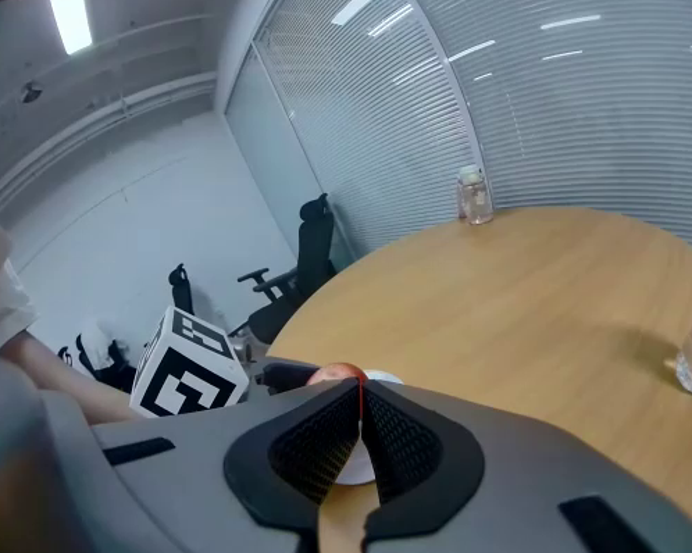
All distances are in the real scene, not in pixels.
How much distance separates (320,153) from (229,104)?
141.4 cm

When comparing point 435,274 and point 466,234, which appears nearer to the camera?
point 435,274

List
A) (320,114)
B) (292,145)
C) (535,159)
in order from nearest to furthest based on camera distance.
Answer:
(535,159), (320,114), (292,145)

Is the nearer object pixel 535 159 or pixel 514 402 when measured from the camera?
pixel 514 402

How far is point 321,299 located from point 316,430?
1.720ft

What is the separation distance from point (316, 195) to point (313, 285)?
2.270 ft

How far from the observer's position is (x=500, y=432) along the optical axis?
0.158ft

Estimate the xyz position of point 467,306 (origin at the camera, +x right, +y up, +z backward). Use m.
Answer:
(0.204, -0.051, -0.318)

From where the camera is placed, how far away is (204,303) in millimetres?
2009

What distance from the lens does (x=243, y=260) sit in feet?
7.068

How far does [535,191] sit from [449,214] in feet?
1.282

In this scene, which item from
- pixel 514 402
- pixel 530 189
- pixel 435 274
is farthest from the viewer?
pixel 530 189

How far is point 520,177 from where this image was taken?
1.911 feet

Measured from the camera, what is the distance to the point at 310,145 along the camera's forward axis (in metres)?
1.252

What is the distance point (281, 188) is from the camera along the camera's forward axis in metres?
1.777

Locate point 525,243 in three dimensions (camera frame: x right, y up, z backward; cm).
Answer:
(40.6, 7.4, -37.8)

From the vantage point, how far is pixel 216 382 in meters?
0.119

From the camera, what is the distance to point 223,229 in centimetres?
202.1

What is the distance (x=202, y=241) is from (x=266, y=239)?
671mm

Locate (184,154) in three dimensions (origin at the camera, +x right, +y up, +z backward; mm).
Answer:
(-1715, 1254, -1734)

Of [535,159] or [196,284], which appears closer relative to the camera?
[535,159]

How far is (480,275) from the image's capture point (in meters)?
0.369

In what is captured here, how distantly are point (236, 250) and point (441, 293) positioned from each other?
2214mm
